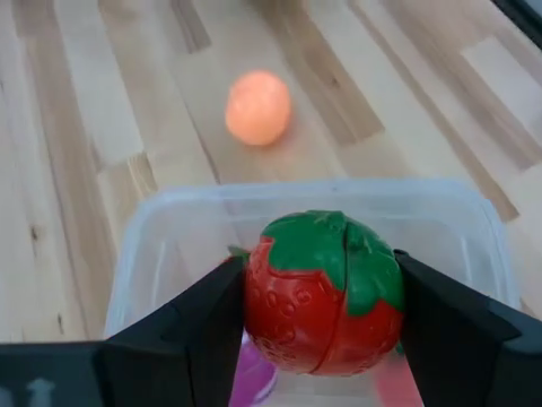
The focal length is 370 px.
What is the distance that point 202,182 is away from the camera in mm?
281

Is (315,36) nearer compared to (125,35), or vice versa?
(315,36)

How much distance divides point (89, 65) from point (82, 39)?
3.7cm

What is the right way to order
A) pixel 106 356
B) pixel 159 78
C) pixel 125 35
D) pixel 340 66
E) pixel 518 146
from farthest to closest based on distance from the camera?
pixel 125 35 → pixel 159 78 → pixel 340 66 → pixel 518 146 → pixel 106 356

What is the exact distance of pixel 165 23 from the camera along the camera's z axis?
0.354m

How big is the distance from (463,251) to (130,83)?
0.300 meters

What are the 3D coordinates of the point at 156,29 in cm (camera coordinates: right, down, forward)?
(-10.9, -16.5, 35.3)

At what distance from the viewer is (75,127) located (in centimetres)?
32.1

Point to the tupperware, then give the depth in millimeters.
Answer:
(188, 226), 202 millimeters

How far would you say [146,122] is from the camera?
0.311 m

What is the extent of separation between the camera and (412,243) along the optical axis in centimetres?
23.9

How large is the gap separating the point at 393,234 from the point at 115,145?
9.09 inches

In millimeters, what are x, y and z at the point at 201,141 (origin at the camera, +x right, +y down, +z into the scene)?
(-55, -49, 296)

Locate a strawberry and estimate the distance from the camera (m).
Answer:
(324, 291), 0.079 m

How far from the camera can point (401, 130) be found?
27.3 centimetres

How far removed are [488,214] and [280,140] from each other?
0.541 feet

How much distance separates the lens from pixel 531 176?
24.4 centimetres

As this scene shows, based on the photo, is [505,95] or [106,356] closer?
[106,356]

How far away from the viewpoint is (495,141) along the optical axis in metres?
0.258
